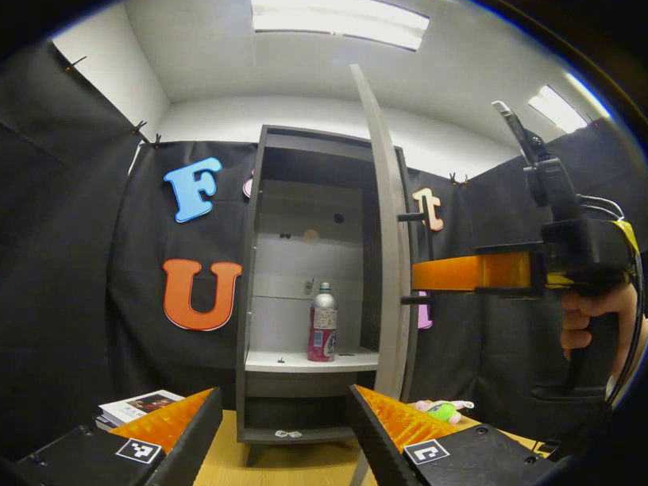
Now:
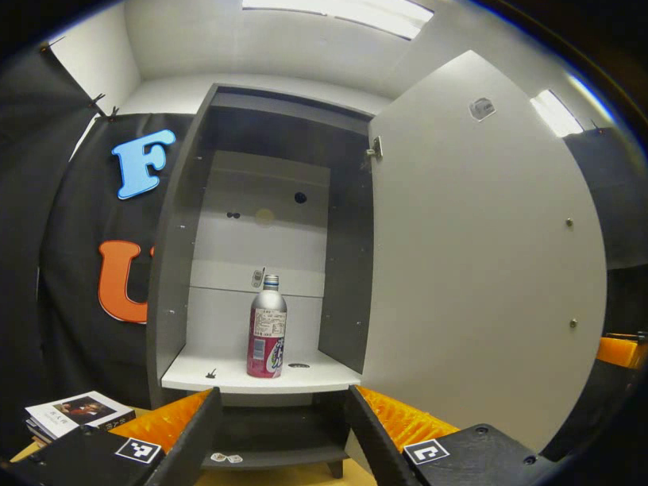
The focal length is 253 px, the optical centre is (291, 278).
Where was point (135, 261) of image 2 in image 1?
[197, 277]
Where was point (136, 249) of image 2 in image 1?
[197, 267]
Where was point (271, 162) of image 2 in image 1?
[312, 189]
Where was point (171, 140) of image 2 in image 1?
[218, 167]
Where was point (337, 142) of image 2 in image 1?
[366, 172]
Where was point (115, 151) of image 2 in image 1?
[167, 177]
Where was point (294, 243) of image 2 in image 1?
[337, 257]
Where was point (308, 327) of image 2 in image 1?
[351, 325]
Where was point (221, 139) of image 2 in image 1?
[271, 172]
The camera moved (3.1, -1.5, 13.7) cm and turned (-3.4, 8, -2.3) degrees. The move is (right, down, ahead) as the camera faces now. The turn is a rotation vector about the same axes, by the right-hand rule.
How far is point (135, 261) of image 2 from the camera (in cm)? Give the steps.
In image 1: (197, 277)
Lens distortion: too large to triangulate
Depth ≈ 68.8 cm
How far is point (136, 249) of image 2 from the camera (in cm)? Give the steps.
In image 1: (197, 267)
Lens distortion: too large to triangulate
Depth ≈ 69.5 cm
